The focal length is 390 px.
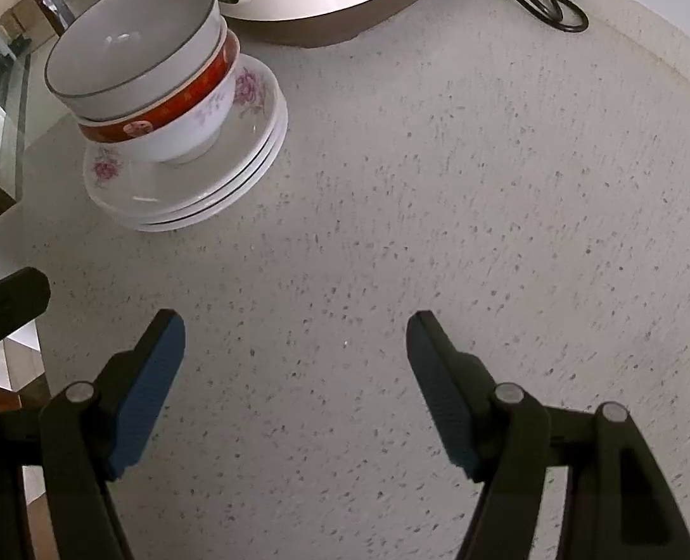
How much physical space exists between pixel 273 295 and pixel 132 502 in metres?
0.130

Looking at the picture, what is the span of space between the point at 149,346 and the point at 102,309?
0.145m

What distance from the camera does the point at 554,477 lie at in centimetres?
13.8

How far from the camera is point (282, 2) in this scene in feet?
0.691

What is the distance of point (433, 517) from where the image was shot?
0.455 feet

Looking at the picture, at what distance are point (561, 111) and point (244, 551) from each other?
1.010 ft

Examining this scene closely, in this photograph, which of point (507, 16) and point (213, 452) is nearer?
point (213, 452)

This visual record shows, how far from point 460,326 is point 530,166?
0.110 m

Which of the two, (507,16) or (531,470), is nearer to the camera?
(531,470)

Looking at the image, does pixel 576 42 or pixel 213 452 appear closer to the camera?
pixel 213 452

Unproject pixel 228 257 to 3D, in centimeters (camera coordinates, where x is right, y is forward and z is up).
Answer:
(-6.4, 20.8, 1.2)

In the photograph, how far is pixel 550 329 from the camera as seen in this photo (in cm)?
17.3

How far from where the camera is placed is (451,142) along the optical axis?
0.222m

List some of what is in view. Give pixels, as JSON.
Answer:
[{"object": "red-banded floral bowl", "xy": [170, 118]}]

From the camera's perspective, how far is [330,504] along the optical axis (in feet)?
0.481

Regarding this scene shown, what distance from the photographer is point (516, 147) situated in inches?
8.49

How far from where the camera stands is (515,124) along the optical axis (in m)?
0.221

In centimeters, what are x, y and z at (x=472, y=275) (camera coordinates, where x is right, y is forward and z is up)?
(6.4, 19.1, 0.1)
